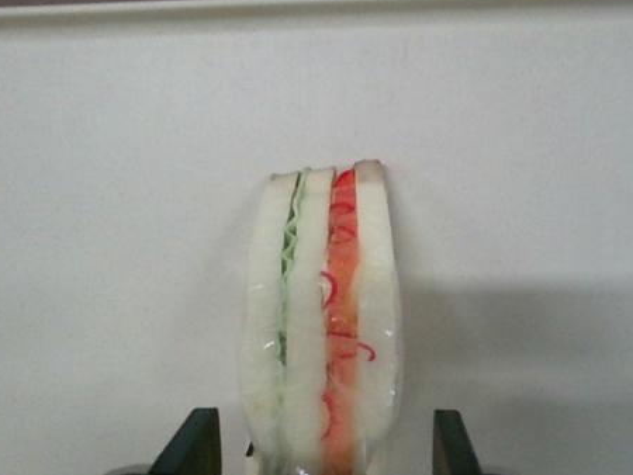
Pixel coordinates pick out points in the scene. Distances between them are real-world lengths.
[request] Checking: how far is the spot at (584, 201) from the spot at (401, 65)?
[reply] around 9.2 cm
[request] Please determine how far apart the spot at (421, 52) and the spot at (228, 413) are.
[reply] around 17.2 cm
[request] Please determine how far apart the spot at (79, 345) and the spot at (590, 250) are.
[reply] around 22.1 cm
